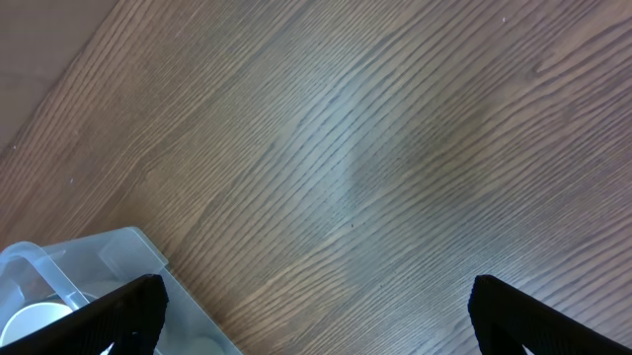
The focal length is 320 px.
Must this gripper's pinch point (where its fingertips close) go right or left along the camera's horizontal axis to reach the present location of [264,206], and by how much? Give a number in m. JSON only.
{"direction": "left", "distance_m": 0.057}

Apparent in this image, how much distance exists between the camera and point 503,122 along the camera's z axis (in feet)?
1.03

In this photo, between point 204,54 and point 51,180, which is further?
point 51,180

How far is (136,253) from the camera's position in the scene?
1.311 feet

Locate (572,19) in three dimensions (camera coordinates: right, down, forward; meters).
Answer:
(0.239, -0.145, 0.293)

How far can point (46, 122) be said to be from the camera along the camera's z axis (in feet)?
1.38

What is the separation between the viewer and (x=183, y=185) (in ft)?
1.29

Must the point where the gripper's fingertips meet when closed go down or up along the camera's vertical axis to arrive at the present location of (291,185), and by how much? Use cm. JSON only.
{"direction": "up", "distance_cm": 2.4}

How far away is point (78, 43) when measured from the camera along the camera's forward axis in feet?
1.28

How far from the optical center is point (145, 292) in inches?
3.34

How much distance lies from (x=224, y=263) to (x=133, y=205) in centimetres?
14.1

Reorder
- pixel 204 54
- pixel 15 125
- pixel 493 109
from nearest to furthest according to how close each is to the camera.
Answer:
1. pixel 493 109
2. pixel 204 54
3. pixel 15 125

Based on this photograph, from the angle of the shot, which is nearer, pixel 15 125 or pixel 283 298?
pixel 283 298

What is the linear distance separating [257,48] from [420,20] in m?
0.17

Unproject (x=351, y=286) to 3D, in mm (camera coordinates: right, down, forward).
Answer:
(43, 127, 366)

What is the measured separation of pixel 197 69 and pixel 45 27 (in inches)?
6.51

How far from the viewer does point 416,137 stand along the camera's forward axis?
1.091ft

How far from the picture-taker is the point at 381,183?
0.34 m

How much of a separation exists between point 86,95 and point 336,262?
14.78 inches

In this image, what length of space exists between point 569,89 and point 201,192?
0.40m

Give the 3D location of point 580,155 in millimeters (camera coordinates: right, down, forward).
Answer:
(257, -20, 305)

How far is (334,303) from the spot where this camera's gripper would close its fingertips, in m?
0.30

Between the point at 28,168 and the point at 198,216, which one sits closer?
the point at 198,216

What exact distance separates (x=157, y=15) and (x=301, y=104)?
0.20 metres

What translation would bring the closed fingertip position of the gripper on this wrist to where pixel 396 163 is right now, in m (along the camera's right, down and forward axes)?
(0.089, -0.048, 0.245)

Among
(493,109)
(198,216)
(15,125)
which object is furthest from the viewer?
(15,125)

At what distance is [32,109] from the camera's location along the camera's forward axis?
0.42m
